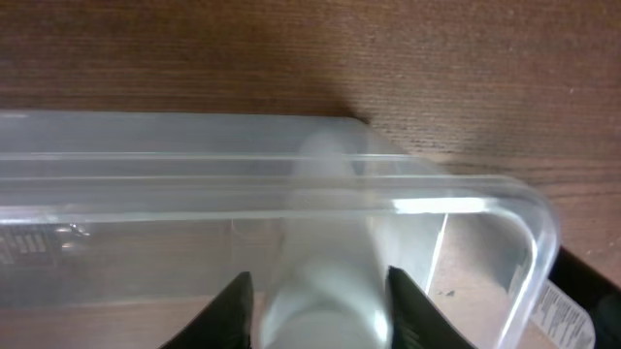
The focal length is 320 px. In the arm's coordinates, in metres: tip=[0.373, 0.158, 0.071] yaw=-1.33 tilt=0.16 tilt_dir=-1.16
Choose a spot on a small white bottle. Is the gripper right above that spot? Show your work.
Small white bottle: pixel (325, 285)
Where the gripper would land: (285, 181)
Gap right in the picture ≈ 0.002 m
Gap up in the picture ≈ 0.015 m (measured in the arm's xy plane; from this camera angle, the point appears below the landing spot)
Picture right, in the arm's axes = (cos(yaw), sin(yaw)) = (cos(-1.33), sin(-1.33)) = (0.238, -0.971)
Picture up, in the arm's axes = (-sin(yaw), cos(yaw)) = (0.971, 0.238)
Move = gap right × picture right + gap up × picture up = 0.002 × (0.238, -0.971) + 0.015 × (0.971, 0.238) = (0.015, 0.002) m
Target = tip + move = (0.373, 0.158) + (0.015, 0.002) = (0.388, 0.160) m
Distance to move = √(0.015² + 0.002²) = 0.015 m
Lined up (within 0.02 m)? 0.015 < 0.02, so yes
